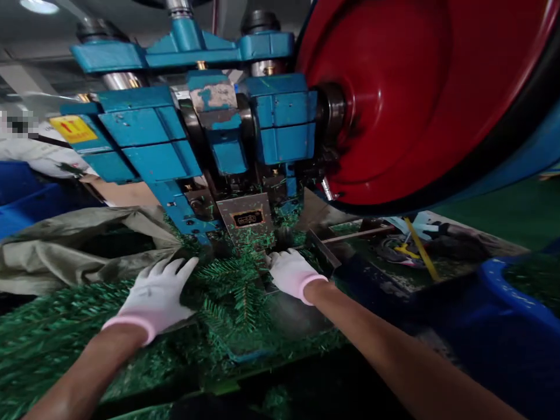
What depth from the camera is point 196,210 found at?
0.908 ft

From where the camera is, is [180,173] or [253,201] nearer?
[180,173]

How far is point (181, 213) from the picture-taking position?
268 millimetres

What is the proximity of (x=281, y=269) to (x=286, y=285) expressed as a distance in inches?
1.55

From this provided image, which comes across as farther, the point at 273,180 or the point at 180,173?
the point at 273,180

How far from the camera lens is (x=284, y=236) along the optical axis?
0.493 m

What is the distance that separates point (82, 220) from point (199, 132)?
35.03 inches

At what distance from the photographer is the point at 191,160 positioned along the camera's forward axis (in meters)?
0.175

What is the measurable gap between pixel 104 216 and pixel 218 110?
88.2 cm

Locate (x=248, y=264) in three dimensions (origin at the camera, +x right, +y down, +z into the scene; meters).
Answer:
(-0.065, 0.150, 0.373)

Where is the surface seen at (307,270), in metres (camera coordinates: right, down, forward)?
(0.054, 0.162, 0.380)

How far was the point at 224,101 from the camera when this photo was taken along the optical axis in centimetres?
15.5

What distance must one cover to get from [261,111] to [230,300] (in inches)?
18.21

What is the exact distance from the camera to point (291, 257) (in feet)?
1.370

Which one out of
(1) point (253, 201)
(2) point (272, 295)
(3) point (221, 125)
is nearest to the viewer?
(3) point (221, 125)

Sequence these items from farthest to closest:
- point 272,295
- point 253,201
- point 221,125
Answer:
point 272,295
point 253,201
point 221,125

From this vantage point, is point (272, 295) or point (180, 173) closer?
point (180, 173)

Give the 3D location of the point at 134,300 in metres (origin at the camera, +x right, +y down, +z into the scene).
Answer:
(-0.230, 0.190, 0.266)

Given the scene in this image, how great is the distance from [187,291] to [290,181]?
0.337m

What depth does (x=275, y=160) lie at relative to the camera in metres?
0.202

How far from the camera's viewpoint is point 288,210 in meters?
0.314

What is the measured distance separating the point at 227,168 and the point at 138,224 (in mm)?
679

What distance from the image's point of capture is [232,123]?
0.549 ft
